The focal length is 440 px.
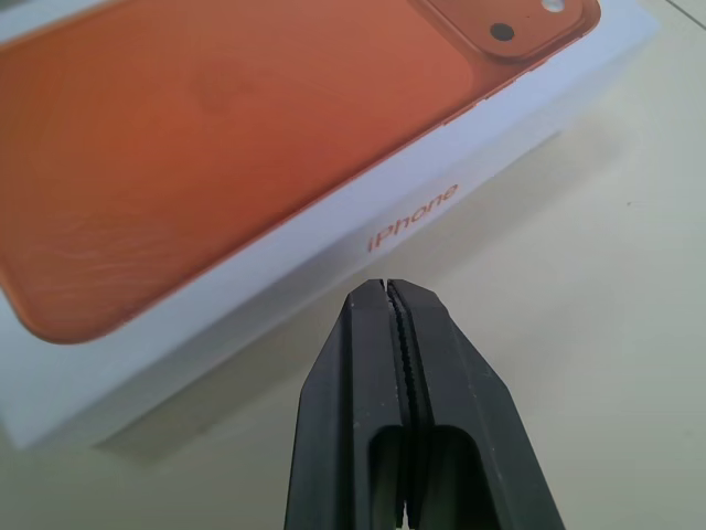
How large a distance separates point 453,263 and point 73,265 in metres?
0.095

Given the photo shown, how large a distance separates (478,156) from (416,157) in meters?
0.019

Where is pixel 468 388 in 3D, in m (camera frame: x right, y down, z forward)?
(0.017, 0.018, 0.063)

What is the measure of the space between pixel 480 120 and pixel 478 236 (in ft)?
0.122

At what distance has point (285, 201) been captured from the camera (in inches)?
3.82

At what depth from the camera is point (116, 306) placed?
83 mm

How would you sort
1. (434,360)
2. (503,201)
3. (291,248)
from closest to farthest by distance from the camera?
(434,360) → (291,248) → (503,201)

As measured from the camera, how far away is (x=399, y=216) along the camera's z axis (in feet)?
0.351

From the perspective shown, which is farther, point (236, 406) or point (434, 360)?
point (236, 406)

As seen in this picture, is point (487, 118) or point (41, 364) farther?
point (487, 118)

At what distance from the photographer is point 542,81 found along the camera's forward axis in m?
0.113

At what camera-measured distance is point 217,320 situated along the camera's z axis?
0.085 meters

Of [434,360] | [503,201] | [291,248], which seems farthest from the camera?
[503,201]

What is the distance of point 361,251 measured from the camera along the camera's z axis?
10.8 centimetres

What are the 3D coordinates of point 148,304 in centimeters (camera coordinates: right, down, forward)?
(-3.8, 0.8, 8.3)

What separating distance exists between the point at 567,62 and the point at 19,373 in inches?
5.68

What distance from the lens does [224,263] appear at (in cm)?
8.8

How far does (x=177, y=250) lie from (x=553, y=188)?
0.117 metres

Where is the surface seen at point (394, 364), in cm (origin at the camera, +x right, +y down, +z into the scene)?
(0.7, 1.5, 6.6)

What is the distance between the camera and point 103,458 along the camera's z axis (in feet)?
0.347

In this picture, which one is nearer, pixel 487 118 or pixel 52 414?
pixel 52 414

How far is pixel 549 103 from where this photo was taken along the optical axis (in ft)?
0.374

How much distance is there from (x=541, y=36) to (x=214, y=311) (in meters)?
0.113
